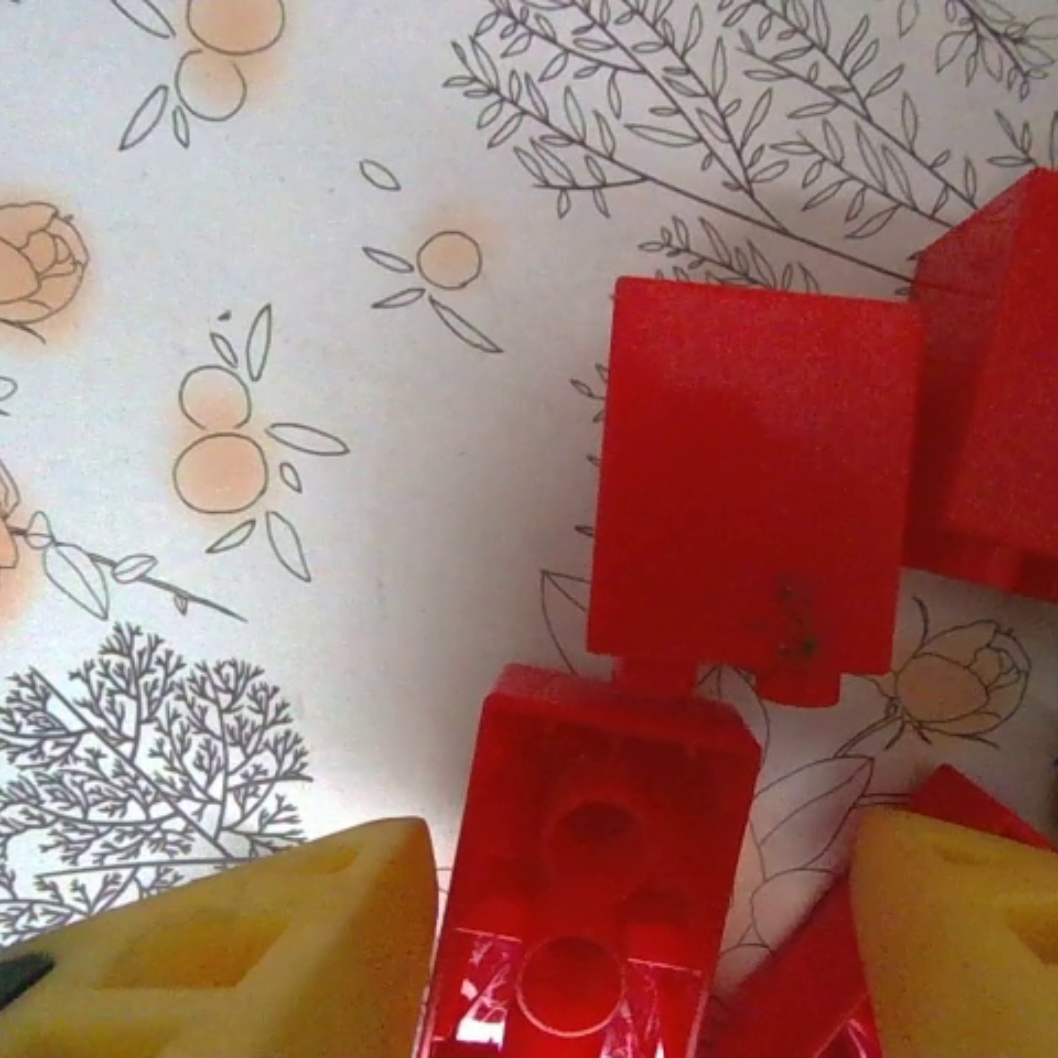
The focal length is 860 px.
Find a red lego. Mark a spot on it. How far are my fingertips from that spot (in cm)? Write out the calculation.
Where the fingertips would meet: pixel (645, 856), depth ≈ 9.3 cm
Red lego: pixel (585, 860), depth ≈ 9.9 cm
Forward = object depth − fingertip depth = 9.9 − 9.3 = 0.6 cm
Right of the fingertips ≈ -0.7 cm
Down from the fingertips ≈ 0.3 cm
Total distance = √(forward² + right² + down²) = √(0.6² + (-0.7)² + 0.3²) = 1.0 cm
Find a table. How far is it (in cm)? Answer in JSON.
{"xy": [212, 706], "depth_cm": 11.7}
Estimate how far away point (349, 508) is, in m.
0.117
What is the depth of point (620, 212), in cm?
11.7
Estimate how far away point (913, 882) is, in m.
0.076
